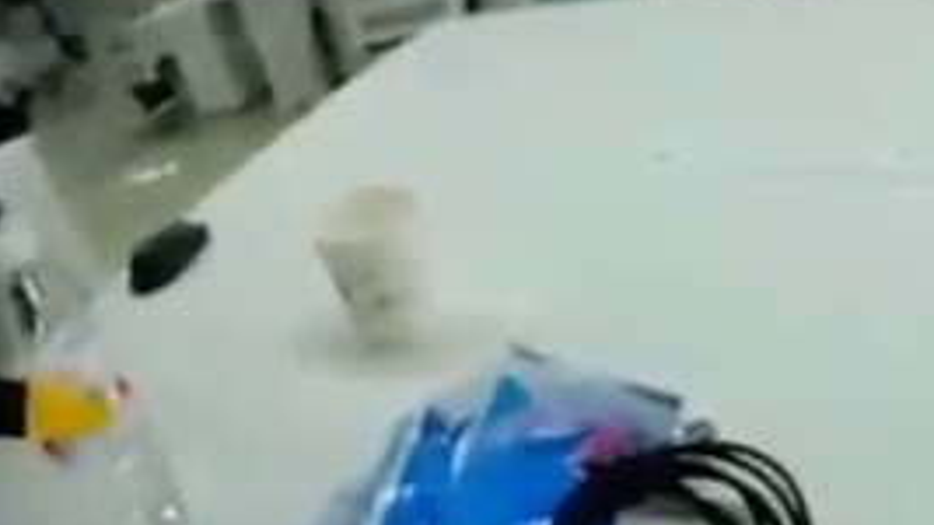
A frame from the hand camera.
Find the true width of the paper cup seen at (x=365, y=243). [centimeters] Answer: 5.3 cm
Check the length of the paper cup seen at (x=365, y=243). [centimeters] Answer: 9.8 cm
